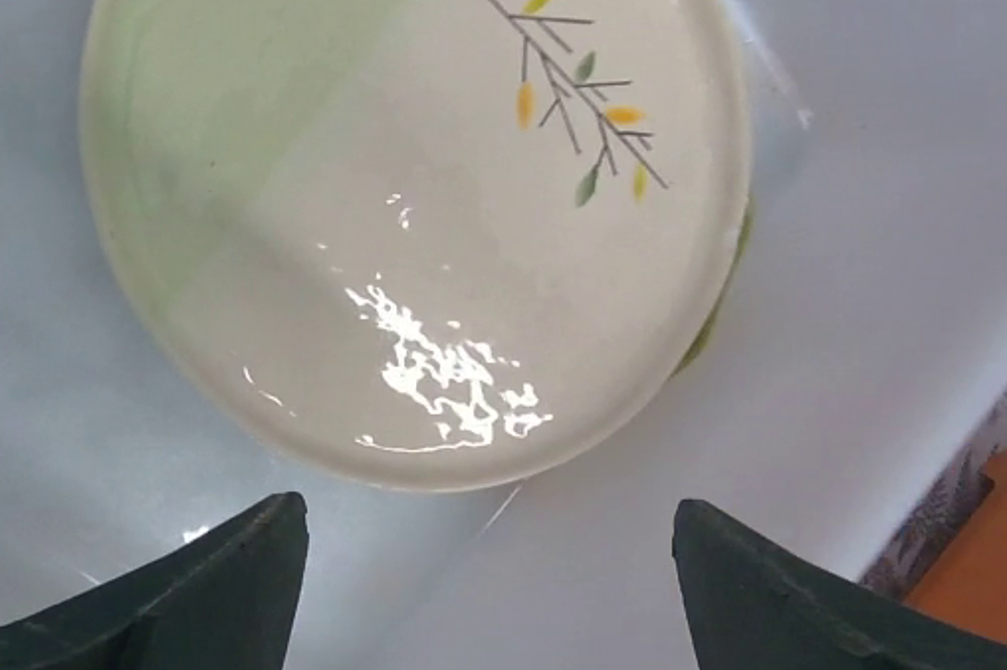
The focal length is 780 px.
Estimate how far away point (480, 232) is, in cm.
24.5
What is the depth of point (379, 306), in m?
0.24
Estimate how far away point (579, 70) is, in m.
0.25
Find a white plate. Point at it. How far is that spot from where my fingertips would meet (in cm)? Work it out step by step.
Where the fingertips would meet: pixel (488, 515), depth ≈ 14.9 cm
White plate: pixel (421, 195), depth ≈ 23.7 cm
Forward = object depth − fingertip depth = 23.7 − 14.9 = 8.8 cm
Right of the fingertips ≈ -2.1 cm
Down from the fingertips ≈ -8.7 cm
Straight-line distance = √(forward² + right² + down²) = √(8.8² + (-2.1)² + (-8.7)²) = 12.6 cm
